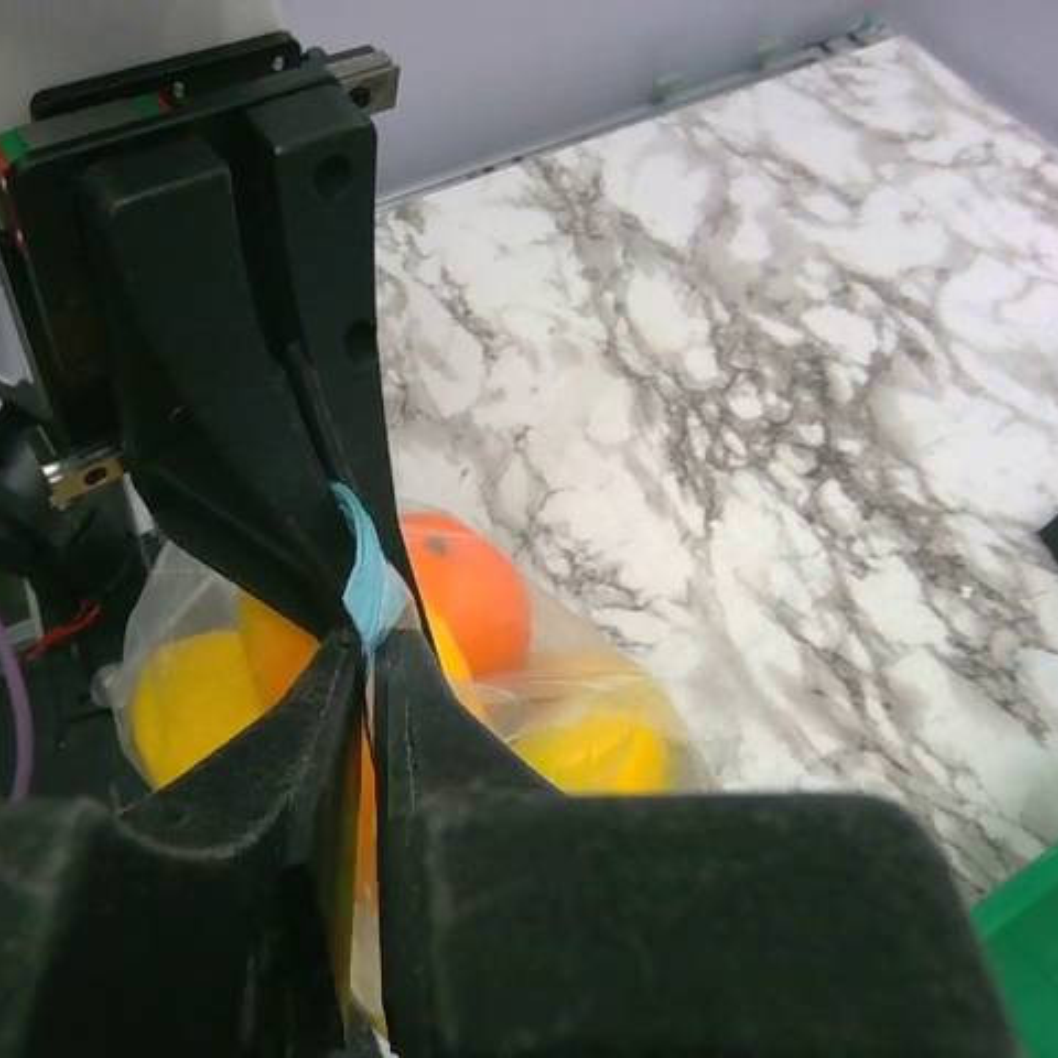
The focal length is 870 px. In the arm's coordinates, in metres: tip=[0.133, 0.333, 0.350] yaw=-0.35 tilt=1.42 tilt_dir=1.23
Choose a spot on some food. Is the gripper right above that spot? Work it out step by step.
Food: pixel (197, 699)
Where the gripper would land: (454, 919)
Gap right in the picture ≈ -0.063 m
Gap up in the picture ≈ 0.029 m
Picture right, in the arm's axes = (cos(yaw), sin(yaw)) = (cos(-0.35), sin(-0.35)) = (0.939, -0.343)
Picture up, in the arm's axes = (-sin(yaw), cos(yaw)) = (0.343, 0.939)
Move = gap right * picture right + gap up * picture up = -0.063 * (0.939, -0.343) + 0.029 * (0.343, 0.939) = (-0.049, 0.049) m
Target = tip + move = (0.133, 0.333) + (-0.049, 0.049) = (0.084, 0.382) m
Distance to move = sqrt((-0.049)^2 + 0.049^2) = 0.069 m
Lined up (within 0.02 m)? 0.069 >= 0.02, so no
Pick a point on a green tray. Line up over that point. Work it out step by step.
Green tray: pixel (1045, 926)
Where the gripper would land: (454, 919)
Gap right in the picture ≈ 0.282 m
Gap up in the picture ≈ -0.011 m
Picture right, in the arm's axes = (cos(yaw), sin(yaw)) = (cos(-0.35), sin(-0.35)) = (0.939, -0.343)
Picture up, in the arm's axes = (-sin(yaw), cos(yaw)) = (0.343, 0.939)
Move = gap right * picture right + gap up * picture up = 0.282 * (0.939, -0.343) + (-0.011) * (0.343, 0.939) = (0.261, -0.107) m
Target = tip + move = (0.133, 0.333) + (0.261, -0.107) = (0.394, 0.226) m
Distance to move = sqrt(0.261^2 + (-0.107)^2) = 0.282 m
Lined up before moving (within 0.02 m)? 0.282 >= 0.02, so no
